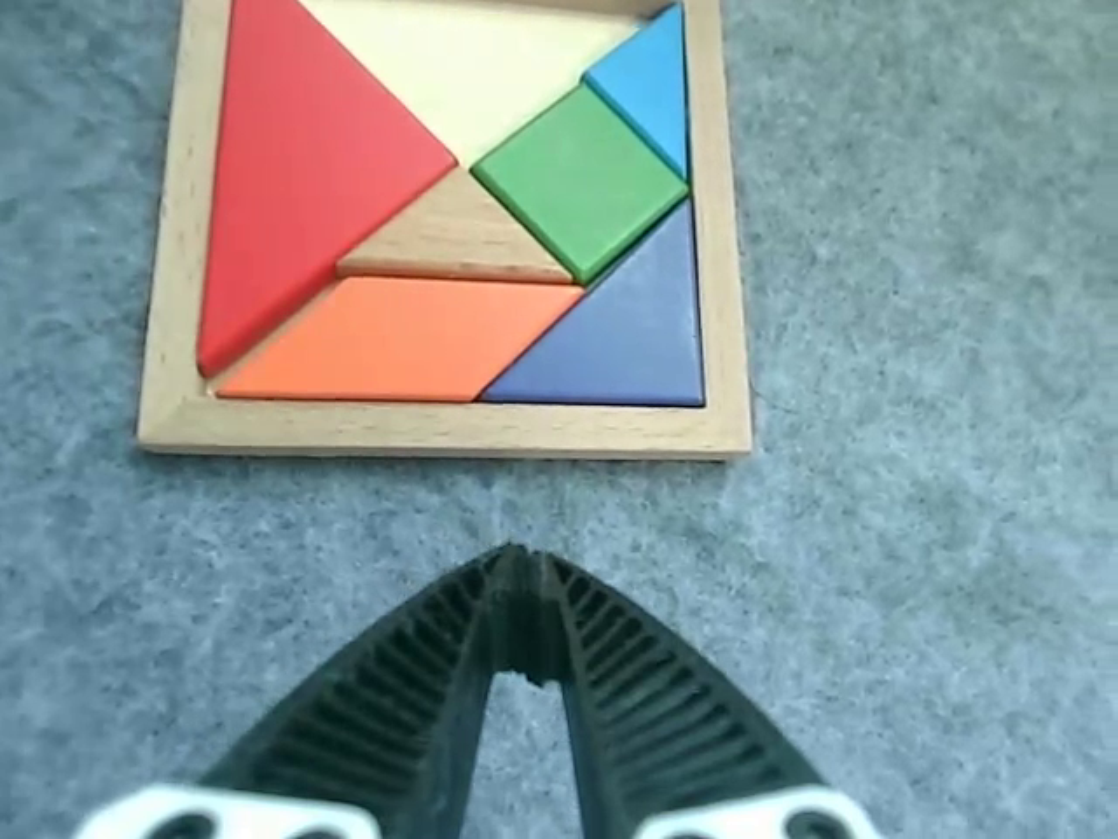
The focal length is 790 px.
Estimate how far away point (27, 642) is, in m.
0.144
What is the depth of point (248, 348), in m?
0.159
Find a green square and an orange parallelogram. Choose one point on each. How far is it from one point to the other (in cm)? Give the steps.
Green square: at (575, 173), depth: about 17.7 cm
Orange parallelogram: at (395, 339), depth: about 16.2 cm
Offset across the image: about 5.3 cm
Depth offset = 17.7 - 16.2 = 1.5 cm
Straight-line distance = sqrt(offset across the image^2 + depth offset^2) = sqrt(5.3^2 + 1.5^2) = 5.5 cm
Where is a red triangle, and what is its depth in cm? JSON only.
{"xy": [306, 156], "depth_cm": 16.8}
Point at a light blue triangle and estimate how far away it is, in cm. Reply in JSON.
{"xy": [645, 79], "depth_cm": 18.7}
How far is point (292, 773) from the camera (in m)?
0.080
